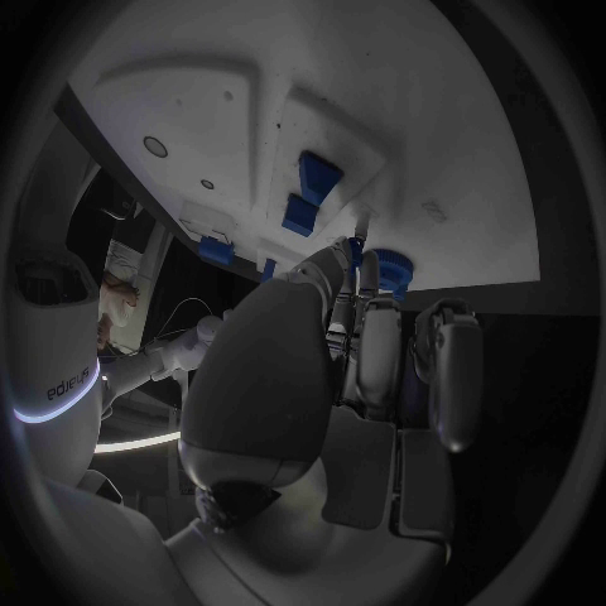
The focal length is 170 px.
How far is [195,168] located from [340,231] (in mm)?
132

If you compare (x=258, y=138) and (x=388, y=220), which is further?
(x=388, y=220)

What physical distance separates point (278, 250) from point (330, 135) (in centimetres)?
17.5

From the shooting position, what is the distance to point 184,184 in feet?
0.394

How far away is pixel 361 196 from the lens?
10.2cm

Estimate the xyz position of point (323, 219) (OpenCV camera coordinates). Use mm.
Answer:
(14, -54, 128)

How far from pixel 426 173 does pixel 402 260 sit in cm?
8.8

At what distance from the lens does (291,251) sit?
9.21 inches

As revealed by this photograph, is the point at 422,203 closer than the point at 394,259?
Yes

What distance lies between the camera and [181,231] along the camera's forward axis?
32.2 cm

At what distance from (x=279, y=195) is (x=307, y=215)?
2.4 centimetres

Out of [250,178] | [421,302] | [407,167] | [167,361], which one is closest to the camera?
[407,167]

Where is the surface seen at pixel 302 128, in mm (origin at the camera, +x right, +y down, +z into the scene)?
(-2, -64, 61)

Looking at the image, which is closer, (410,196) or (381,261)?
(410,196)

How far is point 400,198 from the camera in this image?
0.090 meters

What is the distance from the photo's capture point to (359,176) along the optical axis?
78 mm

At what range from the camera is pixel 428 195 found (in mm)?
76

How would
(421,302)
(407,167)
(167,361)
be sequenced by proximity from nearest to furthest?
(407,167)
(421,302)
(167,361)

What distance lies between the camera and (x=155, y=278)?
4.278ft

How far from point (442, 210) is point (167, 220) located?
43.0cm

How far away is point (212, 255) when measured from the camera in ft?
0.869

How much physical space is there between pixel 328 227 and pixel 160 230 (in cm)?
195.3

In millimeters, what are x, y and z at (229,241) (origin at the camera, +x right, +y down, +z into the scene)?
(-104, -68, 212)
